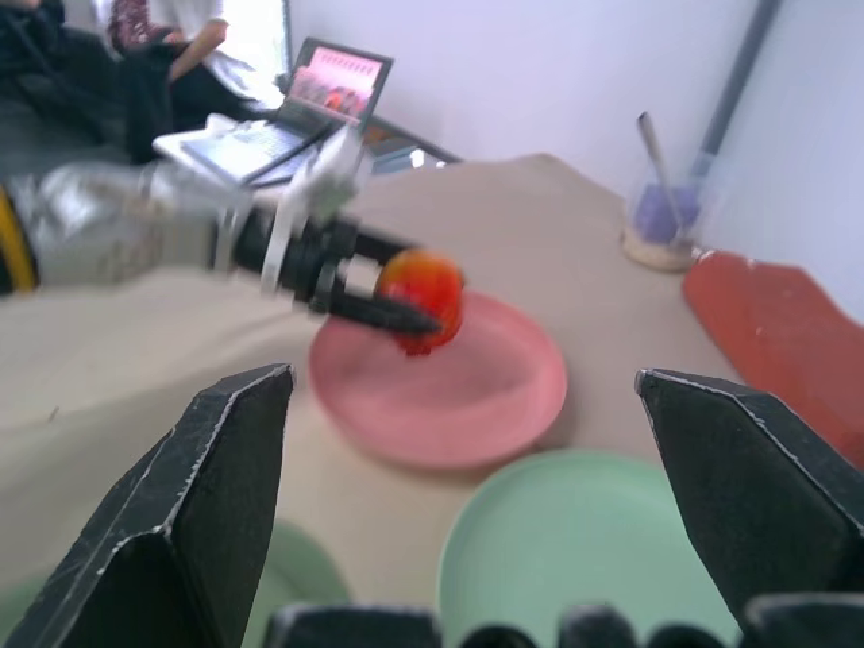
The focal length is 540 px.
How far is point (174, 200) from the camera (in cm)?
32.4
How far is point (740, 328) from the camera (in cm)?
45.6
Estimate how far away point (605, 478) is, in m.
0.334
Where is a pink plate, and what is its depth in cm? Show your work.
Location: (466, 405)
Opposite edges: (324, 408), (562, 361)
Span in pixels = sqrt((562 - 324)**2 + (408 - 361)**2) = 243 px
Physical span ~ 18.3 cm
Depth = focal length * physical span / span in pixels = 540 * 18.3 / 243 = 40.7 cm
